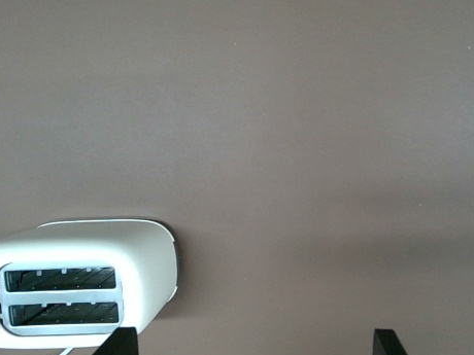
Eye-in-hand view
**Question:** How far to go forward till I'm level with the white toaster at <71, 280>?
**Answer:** 31.1 cm

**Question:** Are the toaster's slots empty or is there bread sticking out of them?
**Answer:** No bread sticking out

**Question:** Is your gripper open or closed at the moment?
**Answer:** My gripper is open, with its two fingers well apart.

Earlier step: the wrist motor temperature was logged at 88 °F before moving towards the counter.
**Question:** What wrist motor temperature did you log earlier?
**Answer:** 88 °F

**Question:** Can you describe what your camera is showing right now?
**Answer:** A white toaster with two slots sits at the lower left on a plain greyish-brown surface, with two dark gripper fingertips at the bottom edge.

